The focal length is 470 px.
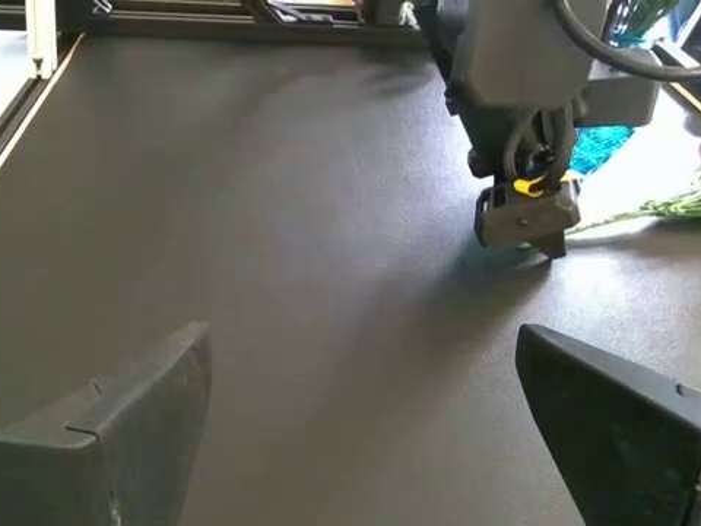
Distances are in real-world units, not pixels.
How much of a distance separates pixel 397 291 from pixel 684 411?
0.258 metres

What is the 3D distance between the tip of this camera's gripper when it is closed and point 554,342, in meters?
0.036

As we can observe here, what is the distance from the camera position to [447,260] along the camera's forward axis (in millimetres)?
351

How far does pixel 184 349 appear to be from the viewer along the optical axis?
0.283ft

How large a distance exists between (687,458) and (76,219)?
0.376 metres

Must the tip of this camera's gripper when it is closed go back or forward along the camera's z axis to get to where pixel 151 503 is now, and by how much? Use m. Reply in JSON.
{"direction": "back", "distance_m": 0.034}

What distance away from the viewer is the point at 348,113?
1.556 feet

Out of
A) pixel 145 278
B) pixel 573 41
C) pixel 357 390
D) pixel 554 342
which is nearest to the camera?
pixel 554 342

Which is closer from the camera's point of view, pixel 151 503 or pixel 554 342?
pixel 151 503

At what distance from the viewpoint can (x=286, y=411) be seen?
0.856 feet

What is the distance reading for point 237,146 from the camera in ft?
1.380

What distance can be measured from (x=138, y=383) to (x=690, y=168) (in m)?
0.550

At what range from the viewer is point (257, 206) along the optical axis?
37.0 cm

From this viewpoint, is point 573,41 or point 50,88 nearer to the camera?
point 573,41

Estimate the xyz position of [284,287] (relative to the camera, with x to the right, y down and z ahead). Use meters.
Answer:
(-0.045, 0.016, 0.320)

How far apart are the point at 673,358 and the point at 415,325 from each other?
0.559ft

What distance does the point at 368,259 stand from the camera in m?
0.344

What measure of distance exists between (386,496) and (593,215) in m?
0.297

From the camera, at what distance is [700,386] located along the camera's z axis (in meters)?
0.300

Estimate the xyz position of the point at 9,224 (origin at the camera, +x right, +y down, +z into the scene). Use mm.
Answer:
(-245, -28, 332)

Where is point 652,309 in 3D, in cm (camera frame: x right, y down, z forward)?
(21.4, 3.3, 34.0)

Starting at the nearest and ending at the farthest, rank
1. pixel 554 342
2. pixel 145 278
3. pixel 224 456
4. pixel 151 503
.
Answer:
pixel 151 503 < pixel 554 342 < pixel 224 456 < pixel 145 278

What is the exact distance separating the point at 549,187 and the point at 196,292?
0.230m

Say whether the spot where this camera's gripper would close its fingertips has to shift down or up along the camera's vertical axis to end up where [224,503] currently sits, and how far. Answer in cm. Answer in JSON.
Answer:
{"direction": "down", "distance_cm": 9.7}

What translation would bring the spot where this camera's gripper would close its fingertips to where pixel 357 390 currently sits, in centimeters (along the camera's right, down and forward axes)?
(-0.4, 5.5, 16.4)

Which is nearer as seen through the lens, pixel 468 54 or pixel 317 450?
pixel 468 54

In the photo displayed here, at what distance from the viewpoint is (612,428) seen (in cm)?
7.9
